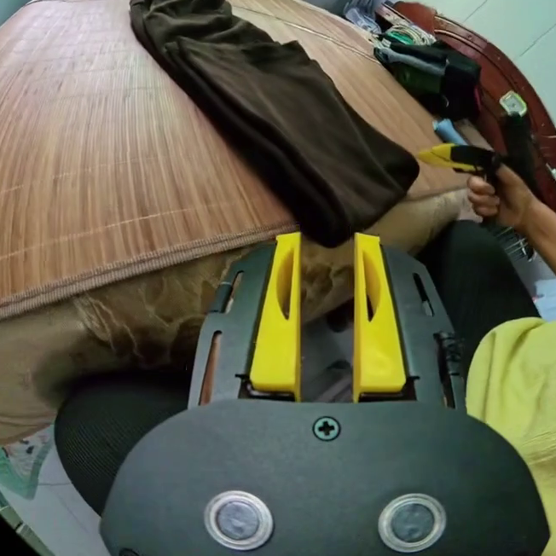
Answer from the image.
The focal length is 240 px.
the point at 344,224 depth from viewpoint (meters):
0.22
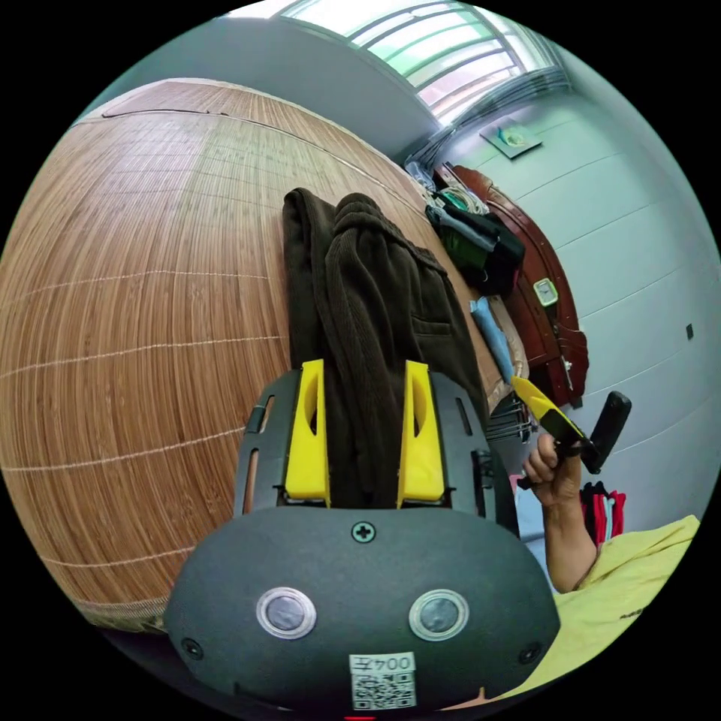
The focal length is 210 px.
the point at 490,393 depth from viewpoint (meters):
0.54
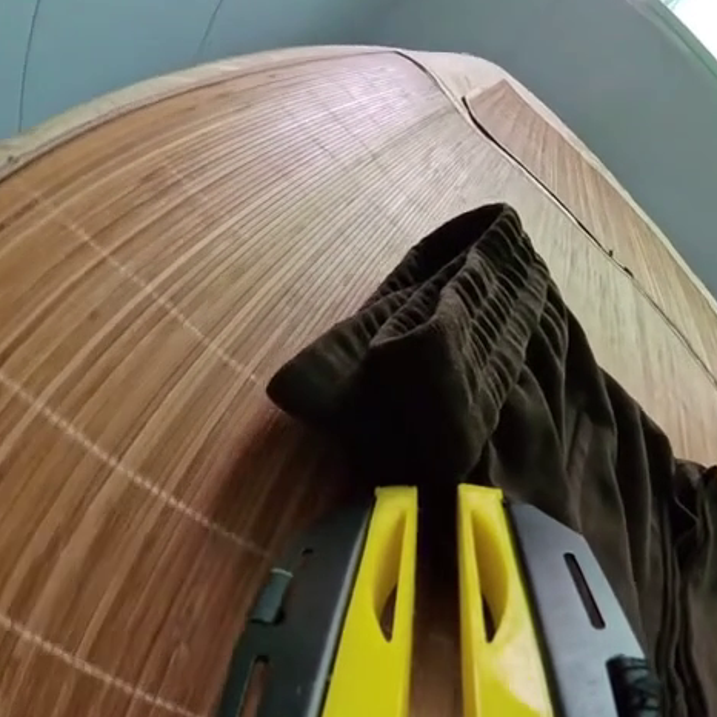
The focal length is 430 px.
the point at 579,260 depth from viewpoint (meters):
0.54
